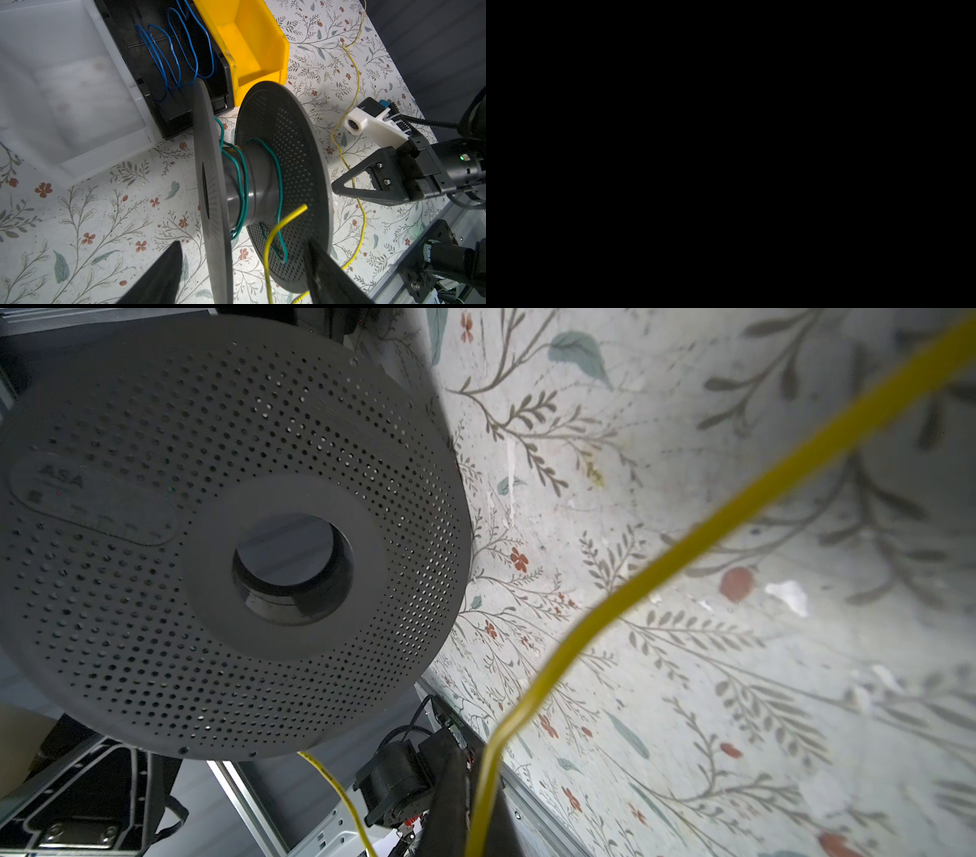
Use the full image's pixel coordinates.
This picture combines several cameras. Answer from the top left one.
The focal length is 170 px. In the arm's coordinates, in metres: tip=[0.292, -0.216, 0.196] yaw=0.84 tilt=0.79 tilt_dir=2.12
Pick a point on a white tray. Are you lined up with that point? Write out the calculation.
White tray: at (66, 78)
Where the gripper would land, going straight down: (208, 222)
Offset right in the image ≈ -0.213 m
Offset up in the image ≈ 0.189 m
Image right, in the arm's axes = (cos(yaw), sin(yaw)) = (cos(0.84), sin(0.84)) = (0.667, 0.745)
Image up, in the arm's axes = (-sin(yaw), cos(yaw)) = (-0.745, 0.667)
Move = offset right · image right + offset up · image up = -0.213 · (0.667, 0.745) + 0.189 · (-0.745, 0.667) = (-0.283, -0.033) m
New position = tip + move = (0.292, -0.216) + (-0.283, -0.033) = (0.009, -0.249) m
Length of the move = √((-0.283)² + (-0.033)²) = 0.285 m
Lined up (within 0.02 m)? 0.285 ≥ 0.02, so no
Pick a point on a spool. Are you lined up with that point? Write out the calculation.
Spool: at (283, 163)
Where the gripper would land, going straight down: (208, 222)
Offset right in the image ≈ 0.046 m
Offset up in the image ≈ 0.056 m
Image right, in the arm's axes = (cos(yaw), sin(yaw)) = (cos(0.84), sin(0.84)) = (0.667, 0.745)
Image up, in the arm's axes = (-sin(yaw), cos(yaw)) = (-0.745, 0.667)
Move = offset right · image right + offset up · image up = 0.046 · (0.667, 0.745) + 0.056 · (-0.745, 0.667) = (-0.011, 0.072) m
New position = tip + move = (0.292, -0.216) + (-0.011, 0.072) = (0.281, -0.144) m
Length of the move = √((-0.011)² + 0.072²) = 0.073 m
Lined up (within 0.02 m)? 0.073 ≥ 0.02, so no
